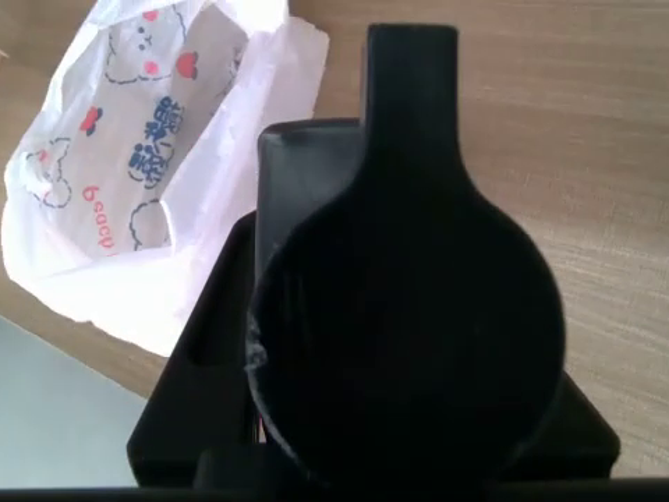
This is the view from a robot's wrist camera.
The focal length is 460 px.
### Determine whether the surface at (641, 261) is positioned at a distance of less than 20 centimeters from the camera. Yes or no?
no

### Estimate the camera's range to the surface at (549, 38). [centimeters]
38.0 centimeters

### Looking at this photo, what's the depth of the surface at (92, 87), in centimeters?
39.7 centimeters

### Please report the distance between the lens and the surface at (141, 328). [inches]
13.8 inches

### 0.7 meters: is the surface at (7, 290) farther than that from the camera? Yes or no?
no

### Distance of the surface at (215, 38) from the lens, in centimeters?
43.9 centimeters

